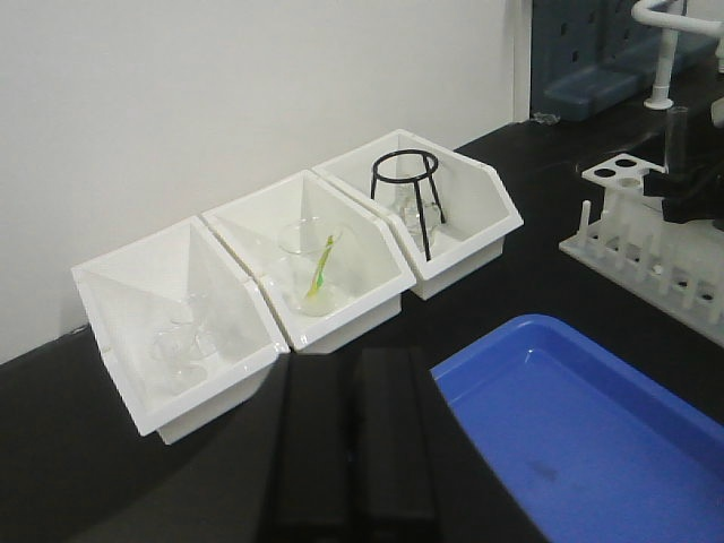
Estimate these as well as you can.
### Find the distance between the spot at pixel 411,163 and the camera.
Around 71.8cm.

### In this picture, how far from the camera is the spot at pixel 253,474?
Roughly 7.7cm from the viewpoint.

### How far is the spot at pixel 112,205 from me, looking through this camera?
Looks like 69.3cm.

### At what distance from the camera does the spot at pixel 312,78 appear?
Roughly 76.7cm.

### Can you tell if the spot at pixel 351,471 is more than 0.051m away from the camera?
Yes

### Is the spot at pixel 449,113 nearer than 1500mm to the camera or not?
Yes

